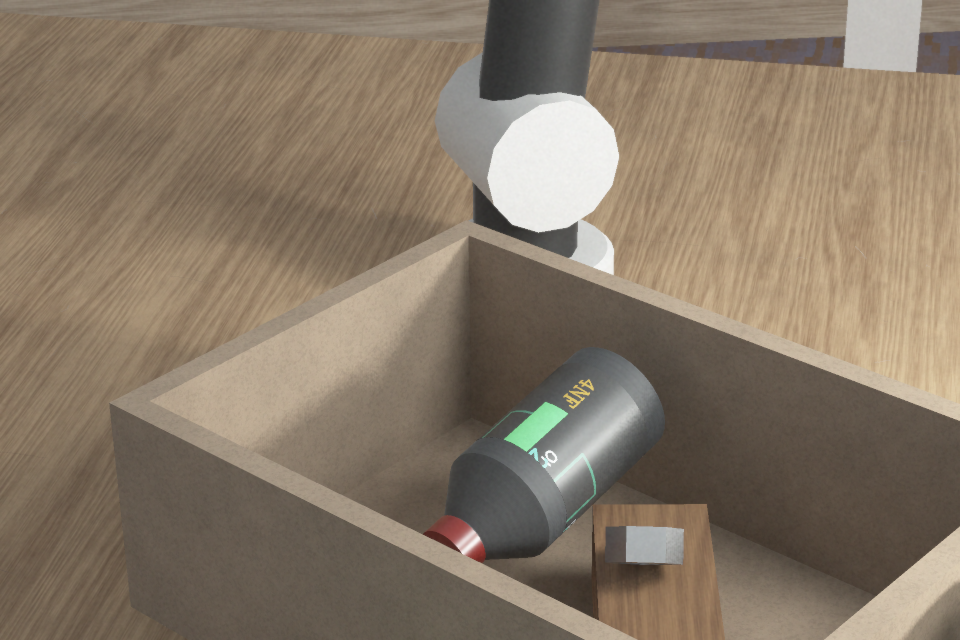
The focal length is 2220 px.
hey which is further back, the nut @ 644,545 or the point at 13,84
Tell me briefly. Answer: The point at 13,84, it's more distant.
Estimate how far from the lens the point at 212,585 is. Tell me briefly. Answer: It's about 1068 mm away.
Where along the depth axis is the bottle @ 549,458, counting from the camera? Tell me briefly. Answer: About 1078 mm.
